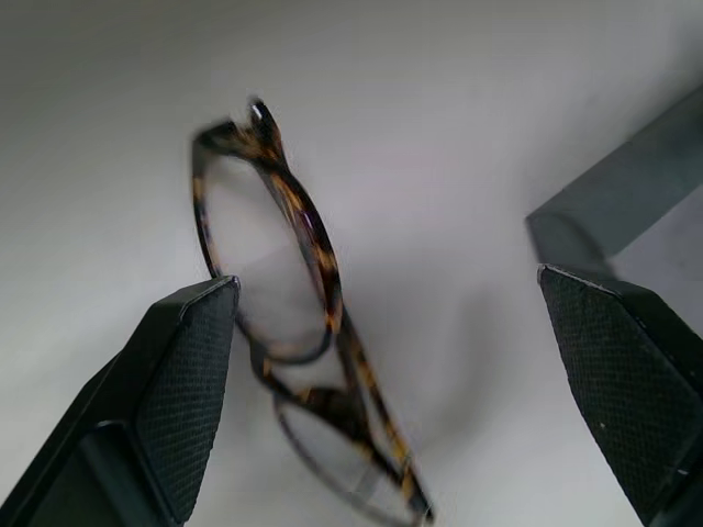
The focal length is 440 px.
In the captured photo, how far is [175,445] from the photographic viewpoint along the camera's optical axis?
0.214ft

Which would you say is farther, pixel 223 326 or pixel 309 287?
pixel 309 287

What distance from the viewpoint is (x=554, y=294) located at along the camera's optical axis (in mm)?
95

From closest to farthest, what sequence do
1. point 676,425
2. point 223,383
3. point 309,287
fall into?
point 676,425 → point 223,383 → point 309,287

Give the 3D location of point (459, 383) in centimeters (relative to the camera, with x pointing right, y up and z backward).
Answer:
(4.0, -4.3, -15.3)

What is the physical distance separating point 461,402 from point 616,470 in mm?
81

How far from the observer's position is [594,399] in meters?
0.080

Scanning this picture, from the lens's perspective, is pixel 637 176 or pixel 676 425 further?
pixel 637 176

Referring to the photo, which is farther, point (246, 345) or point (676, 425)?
point (246, 345)

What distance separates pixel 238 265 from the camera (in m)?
0.118

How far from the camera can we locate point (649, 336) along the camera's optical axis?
0.065 metres

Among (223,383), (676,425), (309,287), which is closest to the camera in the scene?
(676,425)

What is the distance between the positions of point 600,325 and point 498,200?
85 mm

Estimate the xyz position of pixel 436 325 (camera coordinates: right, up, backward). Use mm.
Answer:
(31, -21, -148)

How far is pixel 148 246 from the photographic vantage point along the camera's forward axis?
0.356 feet

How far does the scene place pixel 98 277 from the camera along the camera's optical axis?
105 millimetres

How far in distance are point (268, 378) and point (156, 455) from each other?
60mm

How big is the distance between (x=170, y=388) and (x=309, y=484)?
7.8 centimetres

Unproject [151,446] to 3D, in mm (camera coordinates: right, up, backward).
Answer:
(-27, -25, -59)

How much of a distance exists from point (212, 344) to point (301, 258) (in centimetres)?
4.7

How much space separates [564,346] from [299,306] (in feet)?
0.224

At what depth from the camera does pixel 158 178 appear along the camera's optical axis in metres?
0.106

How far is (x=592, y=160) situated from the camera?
0.573 ft
